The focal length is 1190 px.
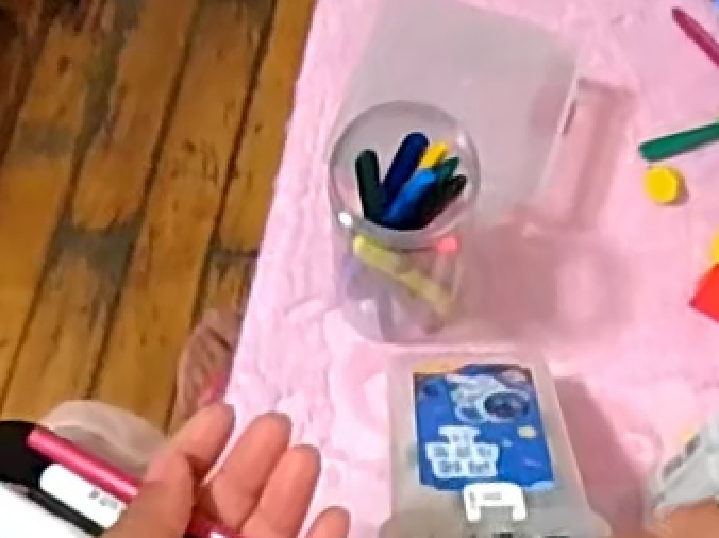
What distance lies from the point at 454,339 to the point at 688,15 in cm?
24.2

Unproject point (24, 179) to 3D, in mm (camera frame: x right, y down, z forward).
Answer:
(-345, -92, 1242)

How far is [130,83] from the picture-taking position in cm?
128.8

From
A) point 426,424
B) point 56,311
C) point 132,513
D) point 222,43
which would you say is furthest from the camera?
point 222,43

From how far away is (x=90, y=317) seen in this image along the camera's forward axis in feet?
3.84

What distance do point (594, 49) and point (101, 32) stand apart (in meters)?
0.78

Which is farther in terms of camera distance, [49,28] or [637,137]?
[49,28]

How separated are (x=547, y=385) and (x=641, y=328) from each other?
0.301 feet

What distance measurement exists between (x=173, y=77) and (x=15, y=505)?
95.1 cm

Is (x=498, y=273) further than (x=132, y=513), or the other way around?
(x=498, y=273)

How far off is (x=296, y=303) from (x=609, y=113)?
0.20m

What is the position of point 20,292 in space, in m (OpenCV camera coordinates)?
(-0.332, 0.023, 1.184)

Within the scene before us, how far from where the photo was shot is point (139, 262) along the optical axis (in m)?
1.20

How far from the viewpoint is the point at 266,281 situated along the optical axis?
0.62 metres

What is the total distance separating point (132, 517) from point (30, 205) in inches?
35.74

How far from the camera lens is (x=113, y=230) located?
1.21 meters

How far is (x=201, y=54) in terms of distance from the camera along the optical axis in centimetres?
130.0

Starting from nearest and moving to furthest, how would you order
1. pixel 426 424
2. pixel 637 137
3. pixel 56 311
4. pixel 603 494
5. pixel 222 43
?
pixel 426 424 < pixel 603 494 < pixel 637 137 < pixel 56 311 < pixel 222 43

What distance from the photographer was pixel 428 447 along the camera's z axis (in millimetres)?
490

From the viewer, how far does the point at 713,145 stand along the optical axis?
64.3 cm

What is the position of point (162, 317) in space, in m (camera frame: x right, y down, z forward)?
(-0.191, 0.047, 1.169)

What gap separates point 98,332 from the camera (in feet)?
3.81

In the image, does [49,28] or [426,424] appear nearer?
[426,424]
